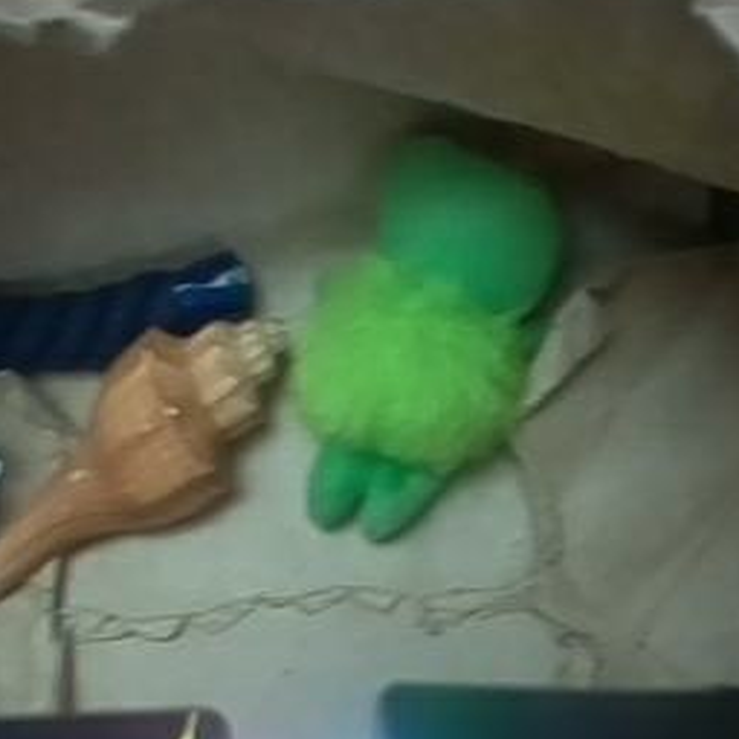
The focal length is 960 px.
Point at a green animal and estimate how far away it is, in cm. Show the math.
Location: (412, 349)
Edges: (337, 526), (503, 168)
Size in pixels = sqrt((503 - 337)**2 + (526 - 168)**2) = 395 px
Physical size ~ 7.9 cm
Depth = focal length * physical size / size in pixels = 960 * 7.9 / 395 = 19.2 cm
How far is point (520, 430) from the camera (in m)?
0.200
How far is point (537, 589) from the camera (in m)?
0.198
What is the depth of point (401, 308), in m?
0.184
